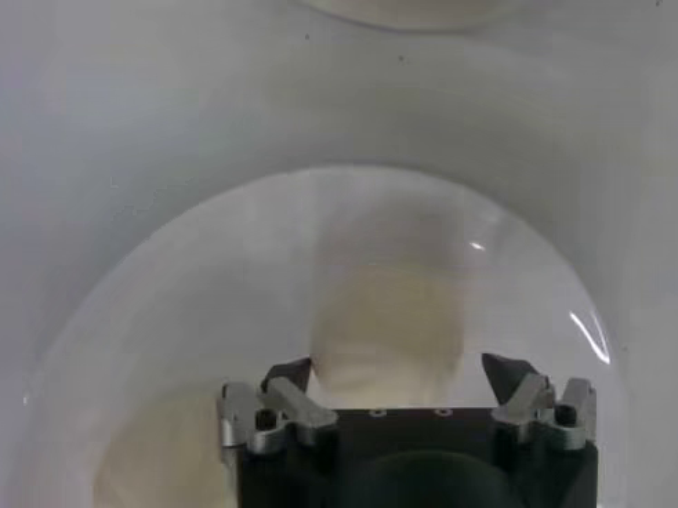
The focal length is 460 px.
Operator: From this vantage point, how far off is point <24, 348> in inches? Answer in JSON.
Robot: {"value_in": 8.9}
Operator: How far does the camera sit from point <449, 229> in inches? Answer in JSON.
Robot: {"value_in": 9.2}
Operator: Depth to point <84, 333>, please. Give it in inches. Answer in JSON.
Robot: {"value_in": 8.9}
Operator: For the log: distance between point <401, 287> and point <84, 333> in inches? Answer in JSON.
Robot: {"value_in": 6.2}
